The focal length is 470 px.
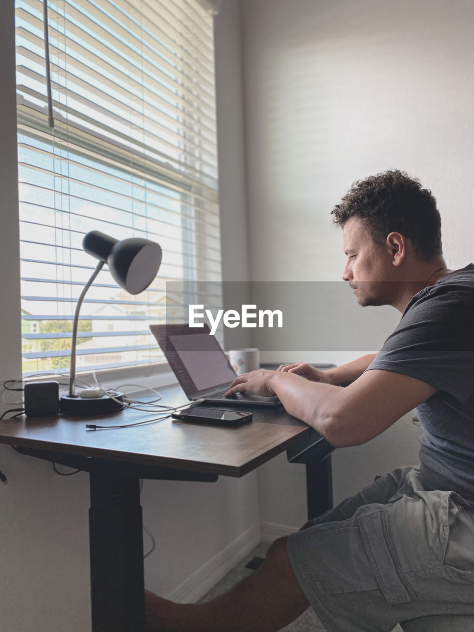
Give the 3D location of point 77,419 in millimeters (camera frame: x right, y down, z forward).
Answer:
(-397, 258, 1181)

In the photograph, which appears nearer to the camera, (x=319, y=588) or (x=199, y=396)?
(x=319, y=588)

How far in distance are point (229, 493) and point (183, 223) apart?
123 centimetres

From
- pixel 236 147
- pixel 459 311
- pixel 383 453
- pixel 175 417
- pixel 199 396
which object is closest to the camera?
pixel 459 311

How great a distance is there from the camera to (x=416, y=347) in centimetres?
92

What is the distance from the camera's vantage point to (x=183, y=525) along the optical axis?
1.82 m

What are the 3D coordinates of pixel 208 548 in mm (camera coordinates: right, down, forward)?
(-118, 967, 1965)

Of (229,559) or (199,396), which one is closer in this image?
(199,396)

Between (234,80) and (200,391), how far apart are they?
1.74 meters

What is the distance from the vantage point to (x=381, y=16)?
2.06m

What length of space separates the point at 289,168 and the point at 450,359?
5.35ft

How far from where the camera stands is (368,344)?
6.84 ft

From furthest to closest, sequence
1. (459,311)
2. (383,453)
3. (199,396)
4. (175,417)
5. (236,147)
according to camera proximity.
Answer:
(236,147) > (383,453) > (199,396) > (175,417) > (459,311)

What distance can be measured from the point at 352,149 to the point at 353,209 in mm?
967

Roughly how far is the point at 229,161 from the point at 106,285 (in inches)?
41.9

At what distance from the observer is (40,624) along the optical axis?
4.12ft

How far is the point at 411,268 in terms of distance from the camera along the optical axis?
3.95 ft

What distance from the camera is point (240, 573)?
2.04 m

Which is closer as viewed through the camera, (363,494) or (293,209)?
(363,494)

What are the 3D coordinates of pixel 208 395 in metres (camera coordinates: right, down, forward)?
(-0.09, 0.24, 1.43)

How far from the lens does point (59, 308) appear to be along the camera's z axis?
4.73 feet

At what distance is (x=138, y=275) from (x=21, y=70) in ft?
2.21

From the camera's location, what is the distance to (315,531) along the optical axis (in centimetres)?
102
